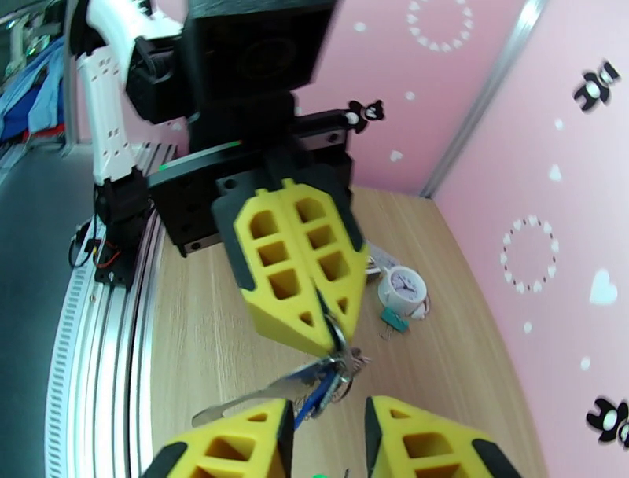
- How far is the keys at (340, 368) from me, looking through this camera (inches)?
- Approx. 4.6 in
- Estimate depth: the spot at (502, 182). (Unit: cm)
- Approx. 72.3 cm
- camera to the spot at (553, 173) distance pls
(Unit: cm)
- Approx. 58.0 cm
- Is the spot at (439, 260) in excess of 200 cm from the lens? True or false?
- False
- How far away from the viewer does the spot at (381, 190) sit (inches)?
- Approx. 34.6 in
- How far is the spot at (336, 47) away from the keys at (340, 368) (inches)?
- Approx. 28.1 in
